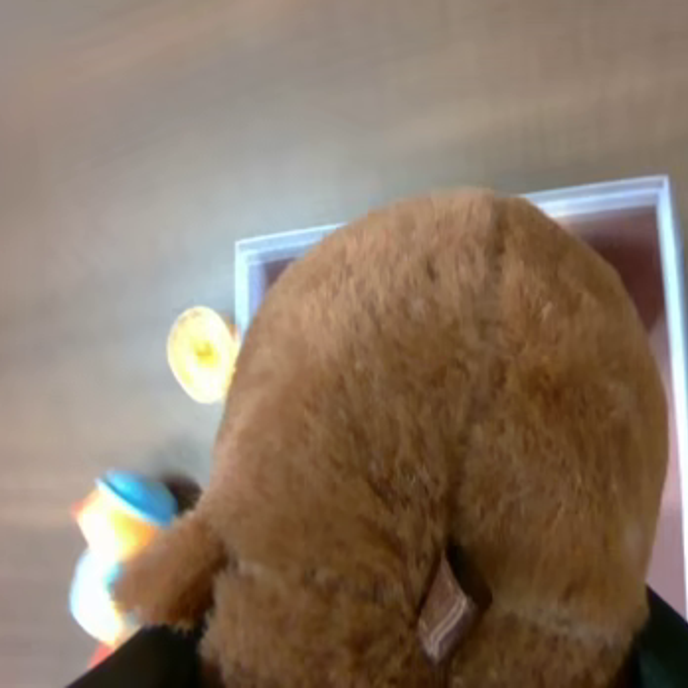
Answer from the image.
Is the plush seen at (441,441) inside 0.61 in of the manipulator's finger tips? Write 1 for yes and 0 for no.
0
